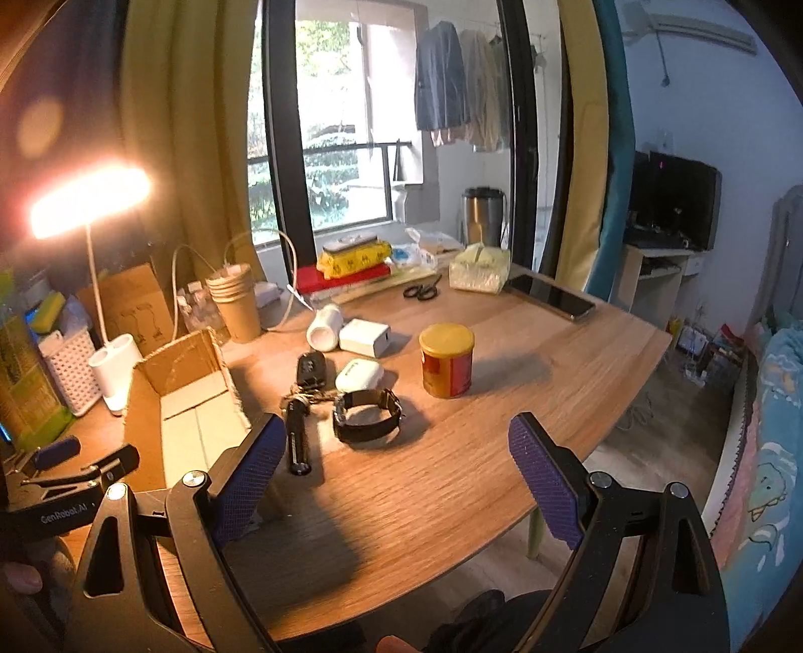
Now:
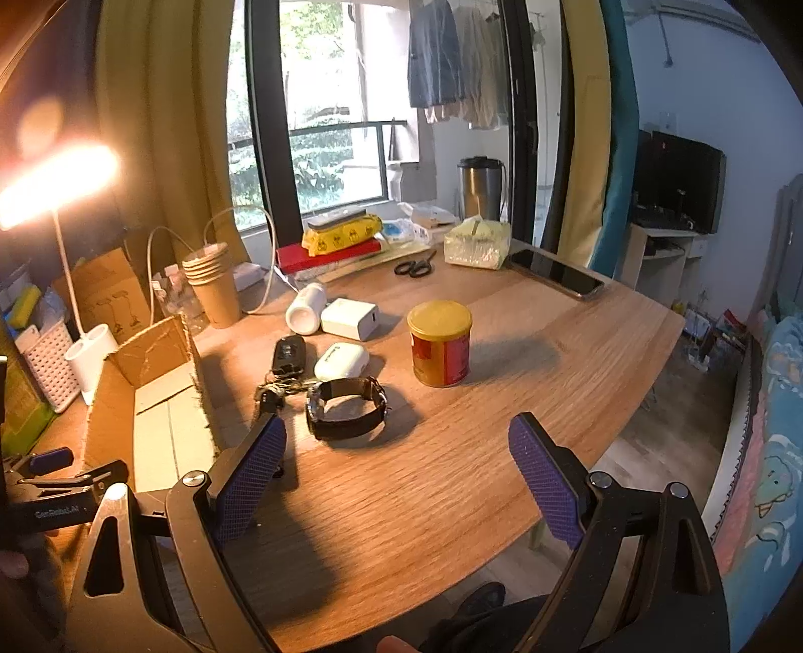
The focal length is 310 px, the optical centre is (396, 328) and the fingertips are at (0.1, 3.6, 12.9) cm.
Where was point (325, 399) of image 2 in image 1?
[346, 407]
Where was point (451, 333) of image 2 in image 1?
[456, 351]
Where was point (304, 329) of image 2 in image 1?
[324, 347]
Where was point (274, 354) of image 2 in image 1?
[297, 368]
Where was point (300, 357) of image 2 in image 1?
[320, 371]
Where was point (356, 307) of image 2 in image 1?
[371, 328]
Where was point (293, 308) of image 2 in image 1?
[313, 328]
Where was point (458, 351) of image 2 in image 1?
[462, 367]
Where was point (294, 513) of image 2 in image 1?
[322, 504]
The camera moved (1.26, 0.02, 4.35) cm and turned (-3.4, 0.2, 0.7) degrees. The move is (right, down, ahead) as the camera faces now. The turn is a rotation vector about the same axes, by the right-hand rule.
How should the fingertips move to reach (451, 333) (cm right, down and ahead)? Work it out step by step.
In image 1: (456, 351)
Lens distortion: small
Corrected for the turn = (456, 351) rotated by (3.4, -0.2, -0.7) degrees = (455, 332)
Parallax in x = 455 - 451 = 4 px, too small to triangulate
Estimated depth ~ 24.8 cm
Right of the camera = (x - centre x) * depth / focal length = (451 - 396) * 24.8 / 310 = 4.4 cm
Down from the camera = (y - centre y) * depth / focal length = (333 - 328) * 24.8 / 310 = 0.4 cm
From the fingertips = (right, down, depth) - fingertips = (4.4, 0.4, 24.8) - (0.1, 3.6, 12.9) = (4.3, -3.2, 11.9) cm
Between the fingers? no
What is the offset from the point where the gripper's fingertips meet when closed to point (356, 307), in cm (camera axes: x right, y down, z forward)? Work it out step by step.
In image 1: (371, 328)
Lens distortion: small
Corrected for the turn = (371, 328) rotated by (3.4, -0.2, -0.7) degrees = (370, 310)
Parallax in x = 370 - 356 = 14 px
Pixels from centre = 370 - 396 = -26 px
Depth = (focal length * move right - pixels from centre * move ahead) / parallax = (310 * 1.26 - (-26) * 4.35) / 14 = (390.6 - (-113.1)) / 14 = 503.7 / 14 = 36.0 cm
Right of the camera = (x - centre x) * depth / focal length = (356 - 396) * 36.0 / 310 = -4.6 cm
Down from the camera = (y - centre y) * depth / focal length = (307 - 328) * 36.0 / 310 = -2.4 cm
From the fingertips = (right, down, depth) - fingertips = (-4.6, -2.4, 36.0) - (0.1, 3.6, 12.9) = (-4.7, -6.0, 23.1) cm
Between the fingers? no
